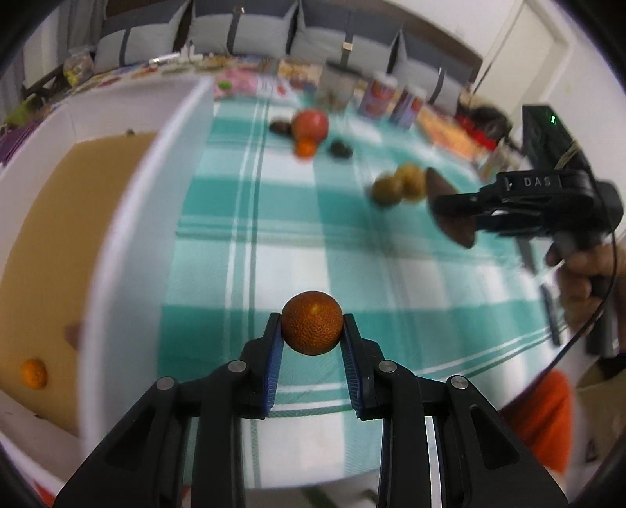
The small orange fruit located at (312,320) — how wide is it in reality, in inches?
I'd say 1.1 in.
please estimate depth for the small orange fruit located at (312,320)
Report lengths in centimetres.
Approximately 10.1 cm.
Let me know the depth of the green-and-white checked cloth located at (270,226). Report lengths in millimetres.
Estimated at 271 mm.
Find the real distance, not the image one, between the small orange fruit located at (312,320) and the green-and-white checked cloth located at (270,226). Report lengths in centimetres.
Looks like 18.7 cm.
